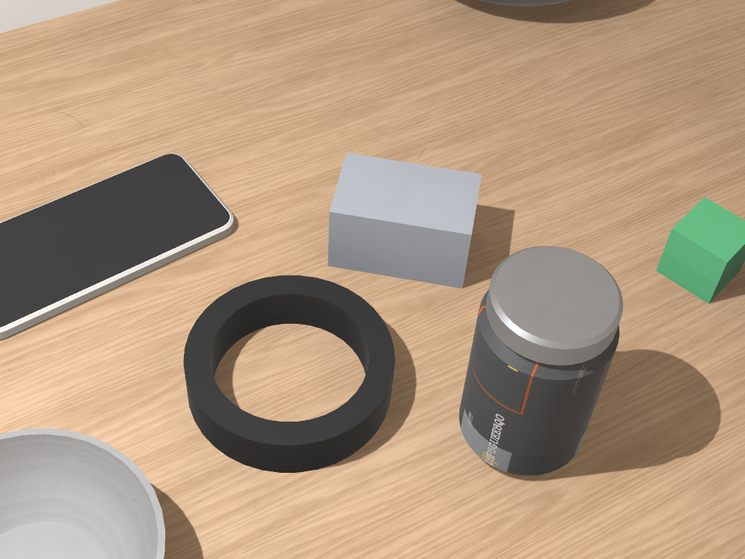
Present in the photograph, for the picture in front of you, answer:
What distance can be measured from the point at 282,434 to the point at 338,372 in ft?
0.207

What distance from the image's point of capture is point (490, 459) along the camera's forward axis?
1.678ft

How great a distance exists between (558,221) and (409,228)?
10.8cm

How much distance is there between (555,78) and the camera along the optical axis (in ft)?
2.337

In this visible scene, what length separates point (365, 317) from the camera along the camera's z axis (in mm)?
545

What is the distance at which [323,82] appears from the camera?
698 millimetres

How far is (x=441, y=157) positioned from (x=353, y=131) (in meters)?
0.057

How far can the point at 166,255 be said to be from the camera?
58.8cm

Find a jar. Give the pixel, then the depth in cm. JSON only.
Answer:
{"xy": [539, 359], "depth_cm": 44.9}

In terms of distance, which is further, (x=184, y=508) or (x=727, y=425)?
(x=727, y=425)

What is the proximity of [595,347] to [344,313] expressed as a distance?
0.146 m

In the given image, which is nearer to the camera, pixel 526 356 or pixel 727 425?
pixel 526 356

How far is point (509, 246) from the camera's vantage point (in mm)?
614

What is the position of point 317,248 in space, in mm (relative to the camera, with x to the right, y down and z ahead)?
(-30, -17, 606)

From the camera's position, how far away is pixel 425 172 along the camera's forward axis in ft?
1.929

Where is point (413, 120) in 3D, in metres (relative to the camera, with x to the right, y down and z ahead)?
(0.025, -0.098, 0.678)

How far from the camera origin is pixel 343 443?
509 millimetres

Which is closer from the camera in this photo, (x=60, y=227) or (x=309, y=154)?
(x=60, y=227)
